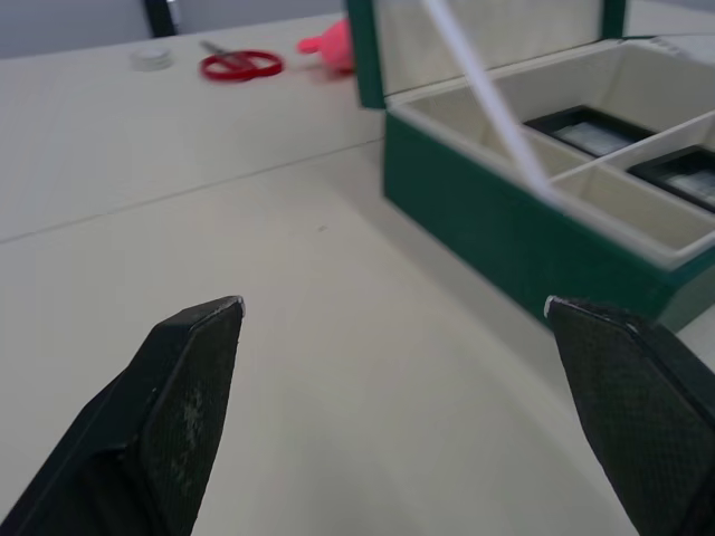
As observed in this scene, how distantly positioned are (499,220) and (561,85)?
0.564 ft

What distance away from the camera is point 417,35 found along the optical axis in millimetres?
268

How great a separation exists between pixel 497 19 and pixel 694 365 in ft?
0.972

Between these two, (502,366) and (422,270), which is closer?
(502,366)

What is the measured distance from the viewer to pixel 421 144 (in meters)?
0.234

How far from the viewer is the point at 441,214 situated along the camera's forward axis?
0.240 m

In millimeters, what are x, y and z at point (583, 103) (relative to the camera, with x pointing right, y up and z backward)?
(172, 123, -334)

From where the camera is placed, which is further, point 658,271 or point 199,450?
point 658,271

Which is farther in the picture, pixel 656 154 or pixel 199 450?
pixel 656 154

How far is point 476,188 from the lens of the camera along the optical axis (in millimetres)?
211

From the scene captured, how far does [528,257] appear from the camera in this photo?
0.197m

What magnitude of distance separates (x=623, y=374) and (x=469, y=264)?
0.540ft

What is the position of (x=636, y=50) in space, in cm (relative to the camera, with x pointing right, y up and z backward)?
(20.1, 15.5, -31.7)

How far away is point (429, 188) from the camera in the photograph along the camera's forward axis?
0.793 ft

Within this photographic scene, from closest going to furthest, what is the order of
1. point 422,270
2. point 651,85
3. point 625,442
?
1. point 625,442
2. point 422,270
3. point 651,85

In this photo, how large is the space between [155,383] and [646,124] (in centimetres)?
37.3

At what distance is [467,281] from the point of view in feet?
0.748

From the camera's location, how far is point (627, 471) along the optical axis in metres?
0.072

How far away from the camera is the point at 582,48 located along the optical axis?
13.03 inches

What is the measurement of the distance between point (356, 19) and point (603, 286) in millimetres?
187

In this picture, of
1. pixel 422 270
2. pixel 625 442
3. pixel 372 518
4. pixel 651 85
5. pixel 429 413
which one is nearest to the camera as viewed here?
pixel 625 442

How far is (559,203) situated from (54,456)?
7.03 inches

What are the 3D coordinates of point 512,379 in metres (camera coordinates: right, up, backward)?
(0.064, -0.048, -0.183)
